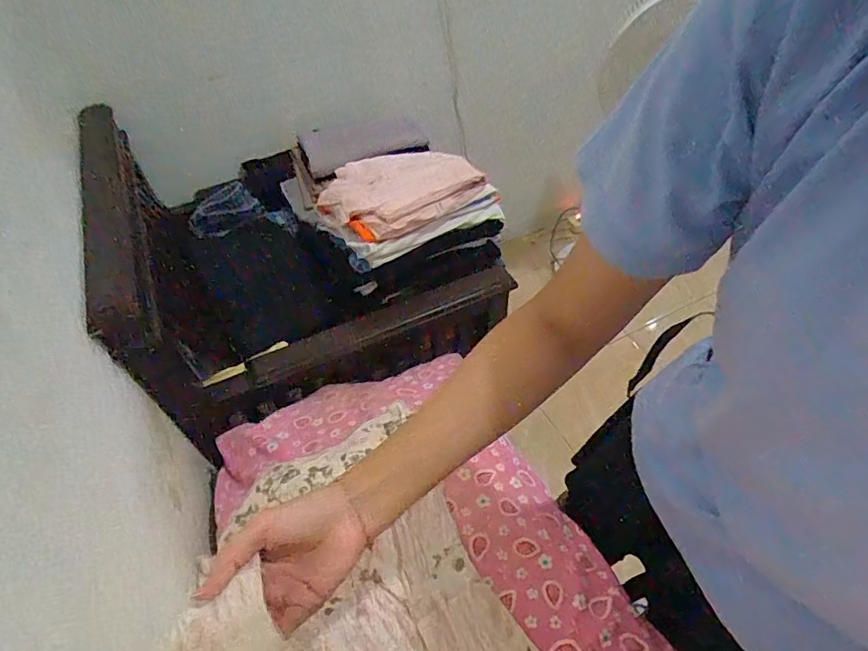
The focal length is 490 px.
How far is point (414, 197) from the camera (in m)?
0.921
